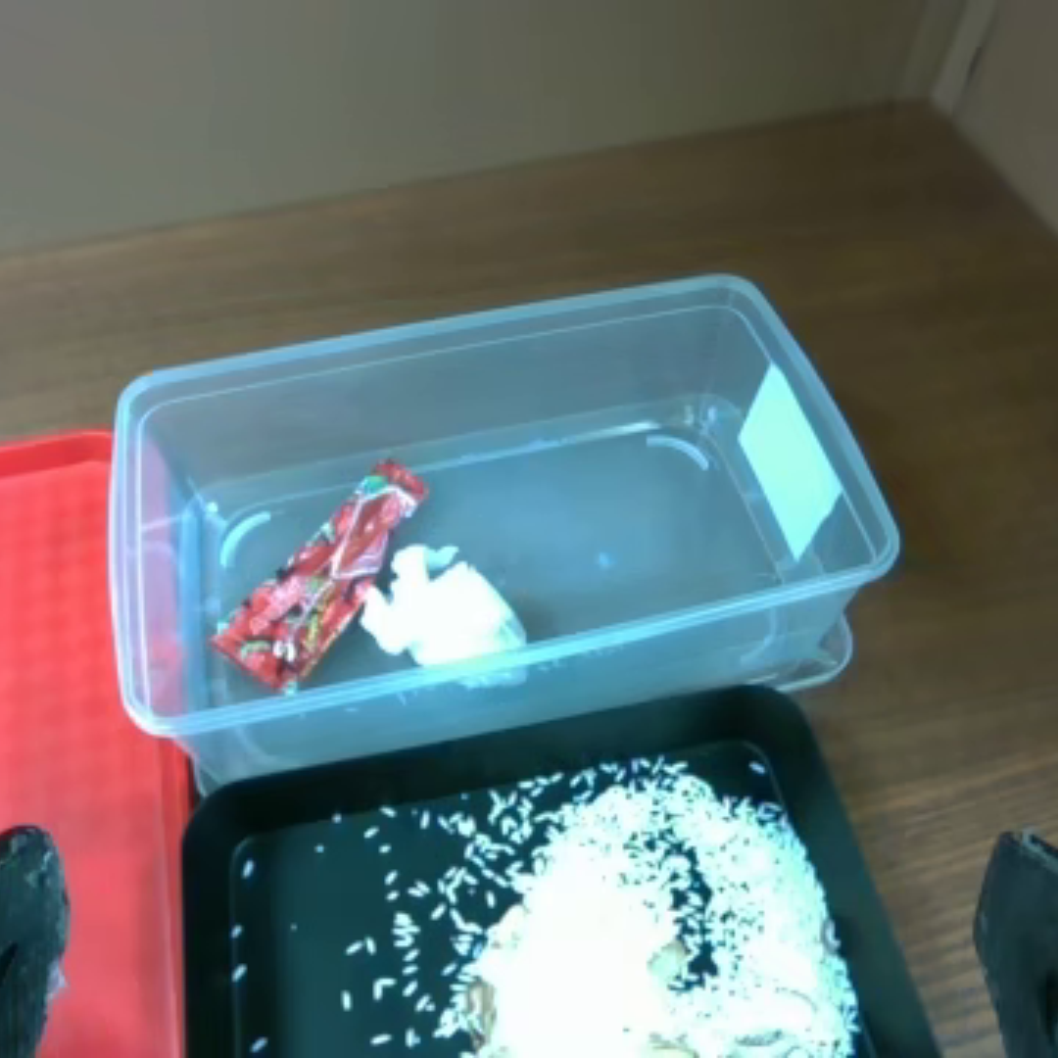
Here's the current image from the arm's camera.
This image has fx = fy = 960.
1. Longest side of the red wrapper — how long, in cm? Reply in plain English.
I'd say 12.9cm.
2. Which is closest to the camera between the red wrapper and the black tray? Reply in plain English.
The black tray is the nearer one.
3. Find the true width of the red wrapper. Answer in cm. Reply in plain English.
4.1cm wide.
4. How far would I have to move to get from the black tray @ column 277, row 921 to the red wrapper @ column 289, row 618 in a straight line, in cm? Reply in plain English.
approx 13.6cm
